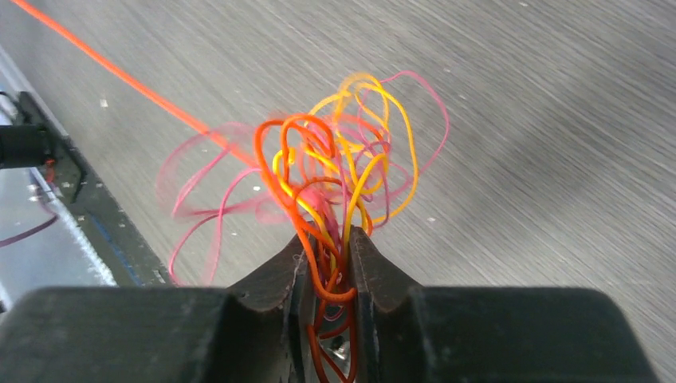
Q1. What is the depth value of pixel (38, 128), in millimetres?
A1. around 510 mm

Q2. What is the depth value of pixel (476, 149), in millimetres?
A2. around 240 mm

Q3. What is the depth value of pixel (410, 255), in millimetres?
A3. around 275 mm

